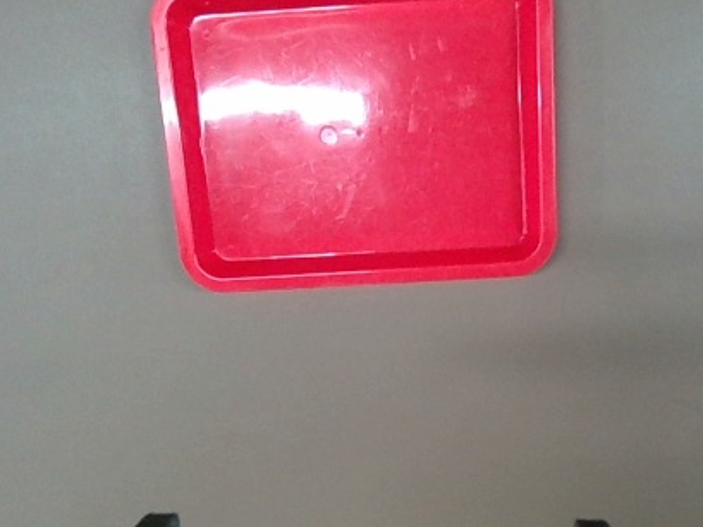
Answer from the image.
depth of pixel (x=368, y=294) ... 62.7 cm
pixel (x=423, y=52) depth ... 58.8 cm
camera-to-pixel (x=626, y=440) distance ... 62.3 cm
pixel (x=626, y=440) / pixel (x=423, y=52) distance ... 41.5 cm
pixel (x=530, y=232) vs pixel (x=42, y=445) farther ... Pixel (x=42, y=445)
viewer distance to pixel (x=435, y=67) ... 58.9 cm
